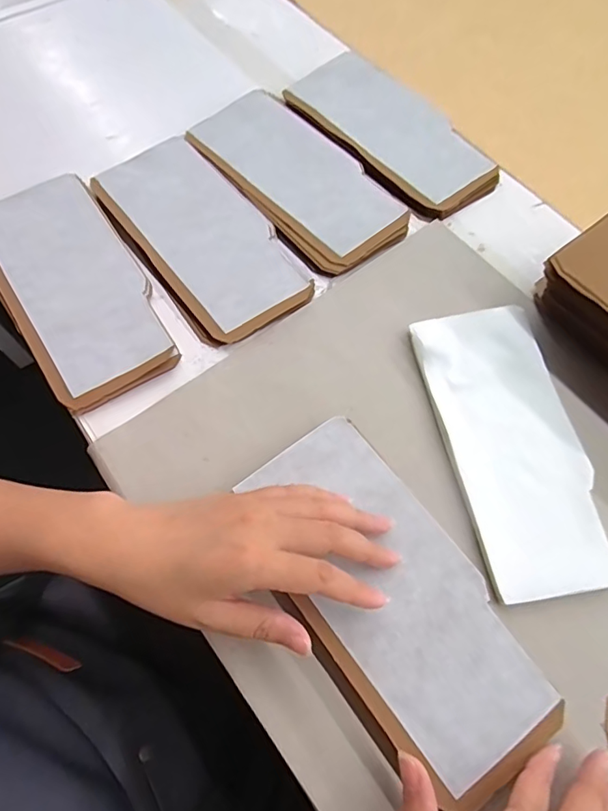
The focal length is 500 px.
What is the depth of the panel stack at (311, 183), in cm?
47.3
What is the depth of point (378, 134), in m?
0.502
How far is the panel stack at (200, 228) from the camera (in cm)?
44.3
